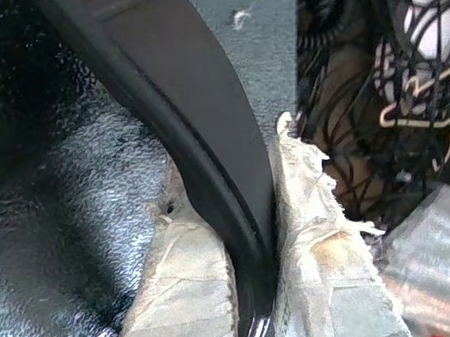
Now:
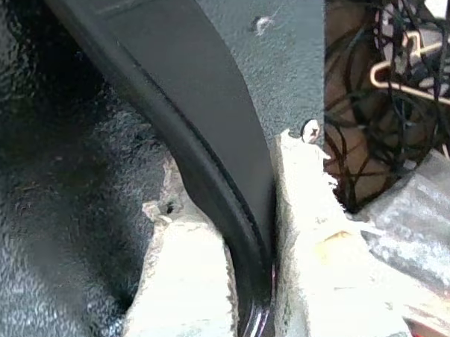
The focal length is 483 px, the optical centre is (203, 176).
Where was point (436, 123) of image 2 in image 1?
[428, 145]
